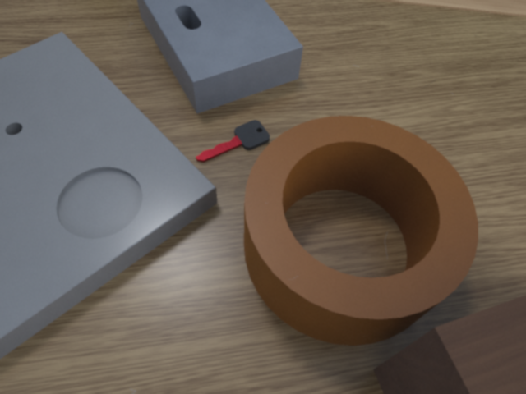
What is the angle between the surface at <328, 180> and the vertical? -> 0°
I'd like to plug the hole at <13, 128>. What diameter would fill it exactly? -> 1.0 centimeters
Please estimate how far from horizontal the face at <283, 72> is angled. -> 90°
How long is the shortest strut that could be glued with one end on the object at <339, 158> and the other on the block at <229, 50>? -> 7.2 centimeters
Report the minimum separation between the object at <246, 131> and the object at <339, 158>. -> 2.9 centimeters
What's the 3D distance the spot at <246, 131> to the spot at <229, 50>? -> 5.6 centimeters
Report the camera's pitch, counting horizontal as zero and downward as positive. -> 58°
